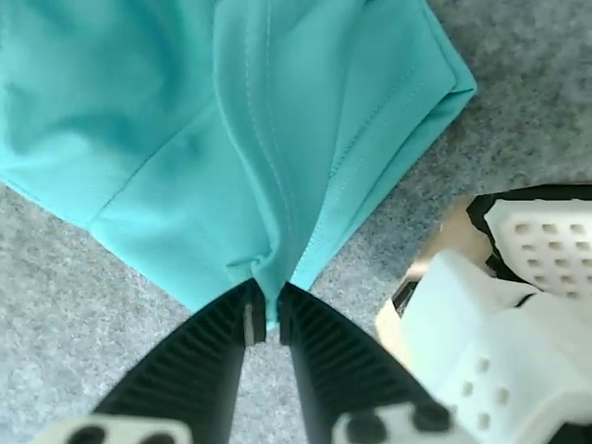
Operator: For point 38,198 and point 361,392, whose distance to the camera is larger?
Robot: Point 38,198 lies farther out.
Operator: For point 525,72 and point 255,302, whose distance to the camera is larger?
Robot: Point 525,72 lies farther out.
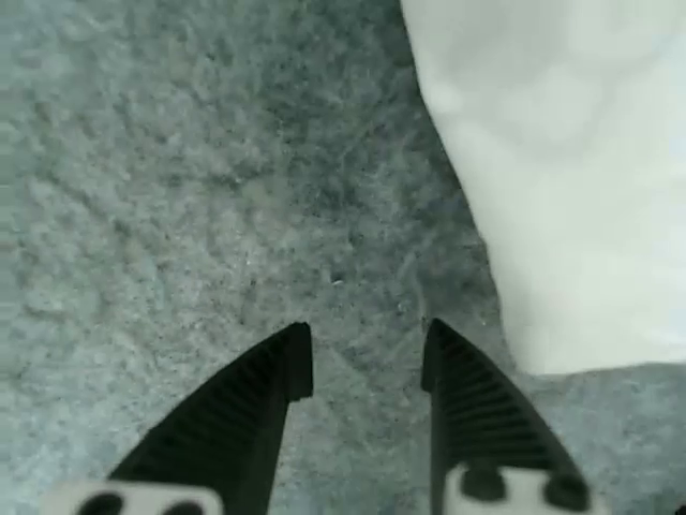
Operator: For point 355,231 and point 44,350, whose distance to the camera is larger?
Robot: Point 44,350 lies farther out.
Operator: For point 129,364 and point 197,438, whose distance to the camera is larger?
Robot: Point 129,364 lies farther out.
